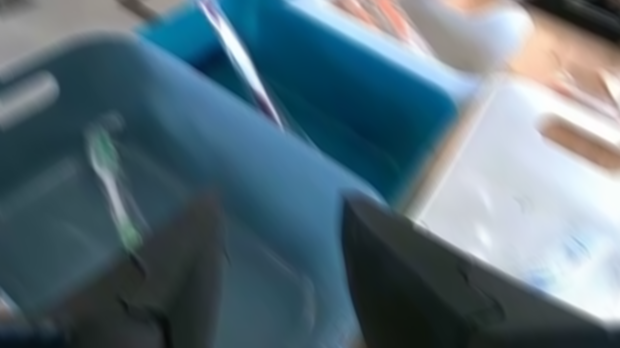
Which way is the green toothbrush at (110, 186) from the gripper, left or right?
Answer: I'd say left.
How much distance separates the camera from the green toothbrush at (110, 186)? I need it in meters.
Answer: 0.295 meters or so.
